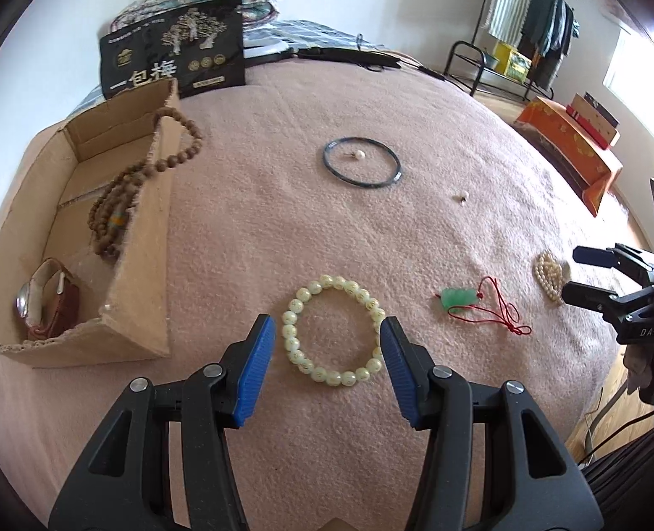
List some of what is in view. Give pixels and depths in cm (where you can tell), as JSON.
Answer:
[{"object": "cardboard box", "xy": [143, 251], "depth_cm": 10.2}, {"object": "pearl earring", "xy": [358, 155], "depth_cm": 21.6}, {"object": "wooden bead string", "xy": [114, 209]}, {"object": "black snack bag", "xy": [172, 45]}, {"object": "pale green bead bracelet", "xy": [368, 304]}, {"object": "watch", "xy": [46, 299]}]

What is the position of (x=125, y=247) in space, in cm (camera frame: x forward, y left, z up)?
(8.3, 8.3, 0.7)

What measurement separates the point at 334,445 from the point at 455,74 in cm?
250.0

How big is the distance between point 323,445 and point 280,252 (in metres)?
0.116

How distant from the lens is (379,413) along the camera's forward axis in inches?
4.67

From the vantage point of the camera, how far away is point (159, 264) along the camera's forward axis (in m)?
0.128

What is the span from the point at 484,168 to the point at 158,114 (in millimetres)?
318

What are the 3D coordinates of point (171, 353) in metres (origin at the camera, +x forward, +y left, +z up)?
(0.122, 0.088, -0.051)

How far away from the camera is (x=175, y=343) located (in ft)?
0.412

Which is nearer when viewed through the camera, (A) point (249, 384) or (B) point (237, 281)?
(A) point (249, 384)

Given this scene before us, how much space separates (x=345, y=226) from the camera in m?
0.177

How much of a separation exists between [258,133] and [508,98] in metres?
2.665

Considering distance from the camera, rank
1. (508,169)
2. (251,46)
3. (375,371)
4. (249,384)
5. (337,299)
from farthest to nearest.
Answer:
(251,46) > (508,169) > (337,299) > (375,371) > (249,384)

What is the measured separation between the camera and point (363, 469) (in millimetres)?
102

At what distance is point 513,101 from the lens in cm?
163.6

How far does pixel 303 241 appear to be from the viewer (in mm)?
168

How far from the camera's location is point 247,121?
0.242 meters

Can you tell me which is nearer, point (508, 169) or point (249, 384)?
point (249, 384)
